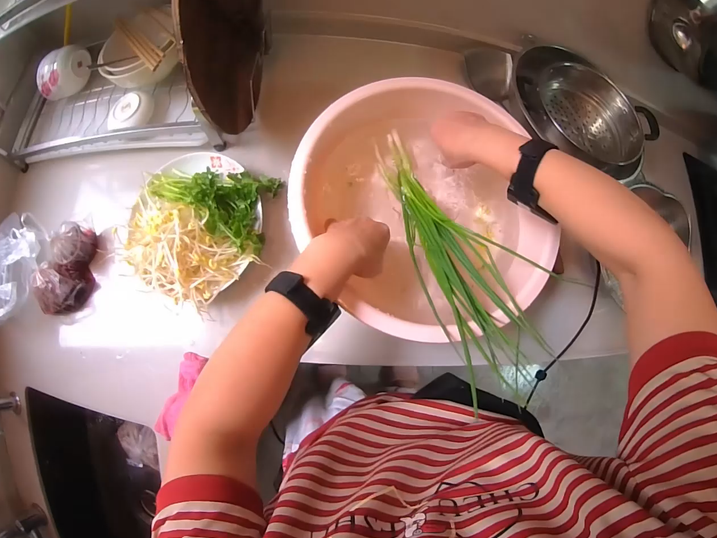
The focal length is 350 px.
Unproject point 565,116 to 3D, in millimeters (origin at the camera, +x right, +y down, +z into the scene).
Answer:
(420, -315, 578)

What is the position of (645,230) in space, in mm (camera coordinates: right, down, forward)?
(219, -29, 201)

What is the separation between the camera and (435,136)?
15.79 inches

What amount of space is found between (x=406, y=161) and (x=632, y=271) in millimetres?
337

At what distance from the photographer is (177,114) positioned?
0.488 meters

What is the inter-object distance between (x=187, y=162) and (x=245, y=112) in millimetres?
116

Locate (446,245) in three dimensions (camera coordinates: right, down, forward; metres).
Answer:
(0.105, -0.028, 0.413)

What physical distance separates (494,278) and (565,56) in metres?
0.548

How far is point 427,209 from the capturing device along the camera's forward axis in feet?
1.444

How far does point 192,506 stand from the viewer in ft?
0.550

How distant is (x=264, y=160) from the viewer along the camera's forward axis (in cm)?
52.1

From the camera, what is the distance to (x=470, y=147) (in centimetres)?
35.1

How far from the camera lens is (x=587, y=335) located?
488 millimetres

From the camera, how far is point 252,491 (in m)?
0.211

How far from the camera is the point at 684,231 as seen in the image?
46.2cm

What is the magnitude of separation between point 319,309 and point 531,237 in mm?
304

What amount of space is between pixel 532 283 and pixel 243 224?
14.30 inches
